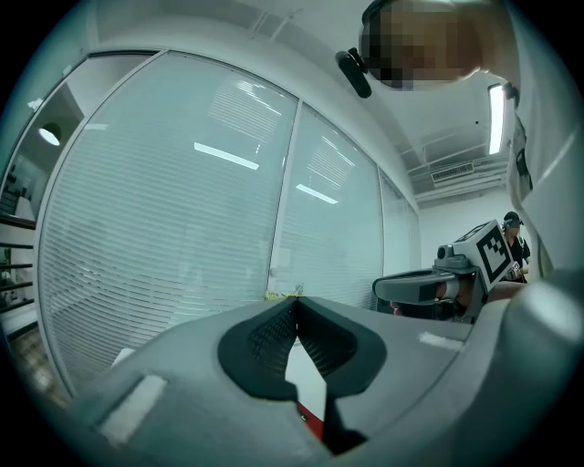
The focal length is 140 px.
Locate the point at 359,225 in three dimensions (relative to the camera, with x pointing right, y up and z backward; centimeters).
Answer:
(48.6, 3.6, -95.7)

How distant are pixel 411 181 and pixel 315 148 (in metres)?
3.019

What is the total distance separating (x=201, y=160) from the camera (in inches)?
17.92

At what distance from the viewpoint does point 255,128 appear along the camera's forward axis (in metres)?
0.601

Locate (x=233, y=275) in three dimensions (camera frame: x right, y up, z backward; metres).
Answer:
(-0.230, -0.174, -0.487)

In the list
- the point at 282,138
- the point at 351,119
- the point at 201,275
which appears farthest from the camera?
the point at 351,119

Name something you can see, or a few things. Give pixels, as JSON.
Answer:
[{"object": "book", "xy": [312, 423]}]

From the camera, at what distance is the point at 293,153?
2.326ft

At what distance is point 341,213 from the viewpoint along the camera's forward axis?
0.862 meters

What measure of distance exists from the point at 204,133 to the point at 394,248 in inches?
71.85

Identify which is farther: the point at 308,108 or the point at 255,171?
the point at 308,108

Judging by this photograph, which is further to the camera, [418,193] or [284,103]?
[418,193]

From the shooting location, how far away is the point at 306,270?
0.672 metres

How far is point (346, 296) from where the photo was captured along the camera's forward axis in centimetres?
81.3

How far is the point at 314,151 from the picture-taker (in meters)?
0.806

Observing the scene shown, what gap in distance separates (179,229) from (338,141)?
3.979ft

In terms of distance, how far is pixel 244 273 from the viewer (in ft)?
1.676

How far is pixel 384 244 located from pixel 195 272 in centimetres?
141.7
